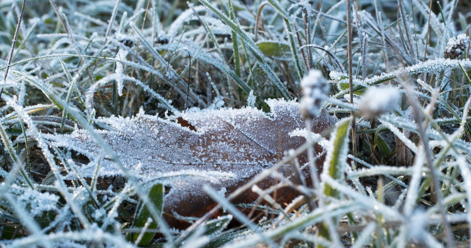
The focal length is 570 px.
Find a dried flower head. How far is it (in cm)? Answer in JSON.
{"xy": [312, 94], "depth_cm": 17.9}
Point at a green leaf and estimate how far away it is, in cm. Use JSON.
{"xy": [337, 155], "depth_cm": 20.9}
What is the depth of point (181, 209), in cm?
25.0
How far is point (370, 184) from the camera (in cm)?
28.2
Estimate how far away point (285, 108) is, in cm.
26.9
